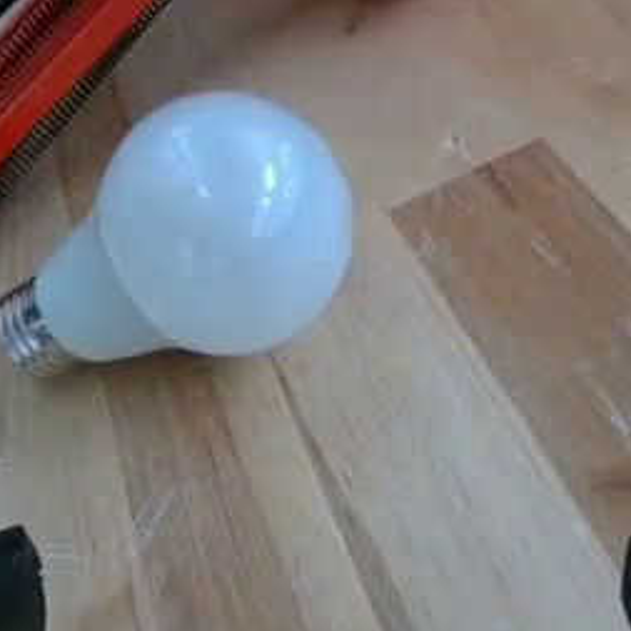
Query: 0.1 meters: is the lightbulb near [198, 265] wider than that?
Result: no
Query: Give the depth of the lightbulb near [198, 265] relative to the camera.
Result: 164 millimeters
